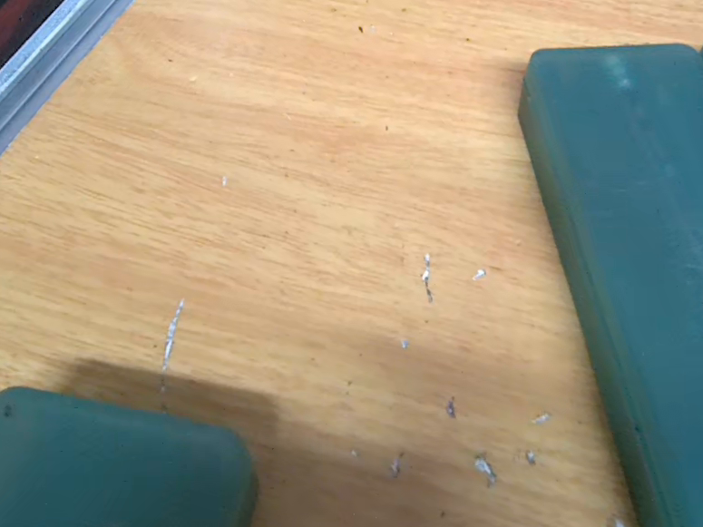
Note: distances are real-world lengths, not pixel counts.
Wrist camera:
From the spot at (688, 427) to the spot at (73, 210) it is 21.2cm.
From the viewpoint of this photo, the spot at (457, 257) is 21.4cm away.
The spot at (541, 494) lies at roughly 17.0cm from the camera.
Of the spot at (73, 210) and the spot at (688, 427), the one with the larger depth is the spot at (73, 210).
